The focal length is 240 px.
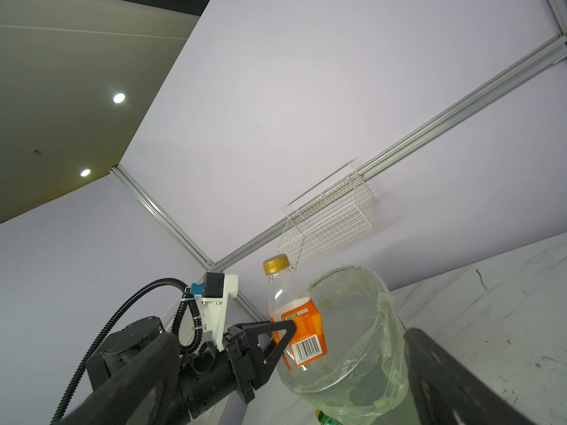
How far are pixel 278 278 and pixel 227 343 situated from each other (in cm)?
11.1

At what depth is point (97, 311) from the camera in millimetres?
751

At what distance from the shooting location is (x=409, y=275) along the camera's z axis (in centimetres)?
78.4

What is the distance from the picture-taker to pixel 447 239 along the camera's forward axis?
0.683 meters

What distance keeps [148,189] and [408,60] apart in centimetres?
95.1

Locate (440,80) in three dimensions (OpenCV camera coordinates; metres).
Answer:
(0.344, -0.271, 0.508)

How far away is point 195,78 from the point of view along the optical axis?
67.0 centimetres

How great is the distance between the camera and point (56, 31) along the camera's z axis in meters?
1.610

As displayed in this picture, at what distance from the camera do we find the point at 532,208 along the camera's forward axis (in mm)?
576

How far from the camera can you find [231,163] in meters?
0.773

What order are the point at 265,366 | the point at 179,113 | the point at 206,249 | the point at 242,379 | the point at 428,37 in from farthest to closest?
the point at 206,249
the point at 179,113
the point at 428,37
the point at 265,366
the point at 242,379

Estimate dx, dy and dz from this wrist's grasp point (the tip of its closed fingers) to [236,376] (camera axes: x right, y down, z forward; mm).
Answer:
(-55, 131, 188)

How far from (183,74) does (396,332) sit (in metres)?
0.777

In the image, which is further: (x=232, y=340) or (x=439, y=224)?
(x=439, y=224)

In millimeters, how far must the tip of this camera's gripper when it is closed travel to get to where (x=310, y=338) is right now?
287

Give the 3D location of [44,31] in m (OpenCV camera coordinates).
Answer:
(-1.570, -1.115, 1.569)

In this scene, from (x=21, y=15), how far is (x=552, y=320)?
2.630 metres

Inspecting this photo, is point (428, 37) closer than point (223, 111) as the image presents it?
Yes

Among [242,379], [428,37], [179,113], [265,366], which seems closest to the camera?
[242,379]

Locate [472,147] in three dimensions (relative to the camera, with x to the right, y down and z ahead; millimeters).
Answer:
(448, -145, 553)

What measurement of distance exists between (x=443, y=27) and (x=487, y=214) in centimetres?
44.0

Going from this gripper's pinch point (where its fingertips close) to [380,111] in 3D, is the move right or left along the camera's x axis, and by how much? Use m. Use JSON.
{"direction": "right", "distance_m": 0.236}

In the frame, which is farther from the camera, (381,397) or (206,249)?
(206,249)

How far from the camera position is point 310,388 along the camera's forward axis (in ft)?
1.261

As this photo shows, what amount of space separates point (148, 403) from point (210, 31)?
72.3 cm

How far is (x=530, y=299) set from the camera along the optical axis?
514 millimetres

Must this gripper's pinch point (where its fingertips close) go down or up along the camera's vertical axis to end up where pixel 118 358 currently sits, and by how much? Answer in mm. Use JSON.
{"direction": "down", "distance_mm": 86}
